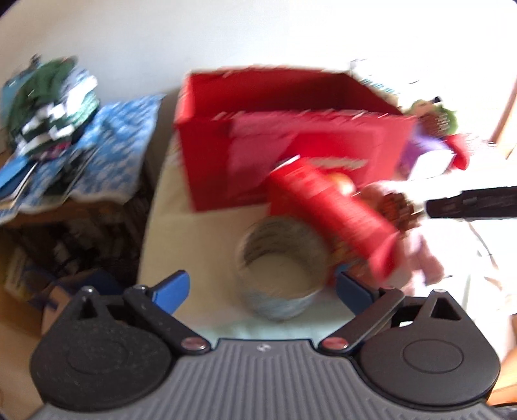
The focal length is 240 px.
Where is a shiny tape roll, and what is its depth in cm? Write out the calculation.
Location: (297, 241)
Opposite edges: (248, 306), (310, 227)
Size in the image = √((310 - 248)² + (306 - 227)²) = 100 px
Real size ≈ 9.4 cm
Distance = focal length · real size / size in the image = 240 · 9.4 / 100 = 22.6 cm
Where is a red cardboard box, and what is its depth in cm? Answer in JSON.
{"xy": [241, 121], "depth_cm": 22.0}
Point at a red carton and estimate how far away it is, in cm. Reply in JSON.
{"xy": [300, 191], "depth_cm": 22.1}
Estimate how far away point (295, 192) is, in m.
0.221
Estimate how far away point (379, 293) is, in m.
0.097
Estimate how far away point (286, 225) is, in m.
0.234
